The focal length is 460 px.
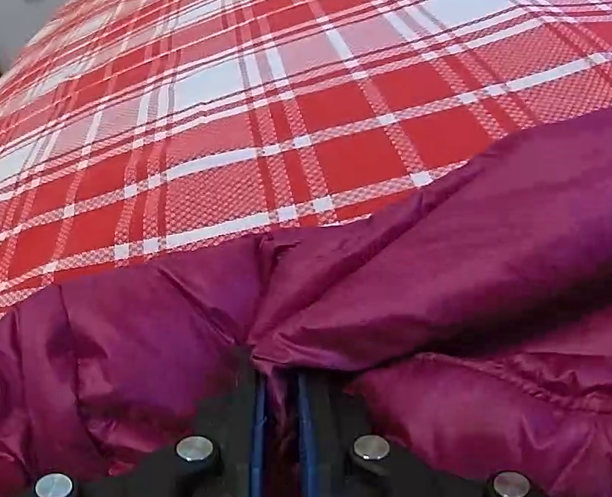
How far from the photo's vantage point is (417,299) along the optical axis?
0.10m

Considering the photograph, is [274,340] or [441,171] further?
[441,171]

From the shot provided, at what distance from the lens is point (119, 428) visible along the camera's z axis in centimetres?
10.8

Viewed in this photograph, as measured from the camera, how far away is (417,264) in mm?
105

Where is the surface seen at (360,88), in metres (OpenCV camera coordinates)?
(0.027, -0.075, 0.210)

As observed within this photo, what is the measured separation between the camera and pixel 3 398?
11.1 centimetres

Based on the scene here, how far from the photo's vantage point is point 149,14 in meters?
0.43

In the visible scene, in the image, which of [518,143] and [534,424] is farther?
[518,143]

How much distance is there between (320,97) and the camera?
215mm

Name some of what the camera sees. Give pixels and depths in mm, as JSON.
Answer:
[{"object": "purple puffer jacket", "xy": [532, 262], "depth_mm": 96}]

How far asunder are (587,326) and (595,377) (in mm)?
14

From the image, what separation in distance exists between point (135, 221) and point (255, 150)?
63mm

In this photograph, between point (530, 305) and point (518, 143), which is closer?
point (530, 305)

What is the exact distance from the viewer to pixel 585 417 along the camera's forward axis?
8.7 cm

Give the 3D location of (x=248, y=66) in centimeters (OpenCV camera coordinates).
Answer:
(-3.3, -10.9, 26.0)

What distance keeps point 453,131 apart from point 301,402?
0.13 metres

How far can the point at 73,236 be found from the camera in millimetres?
205
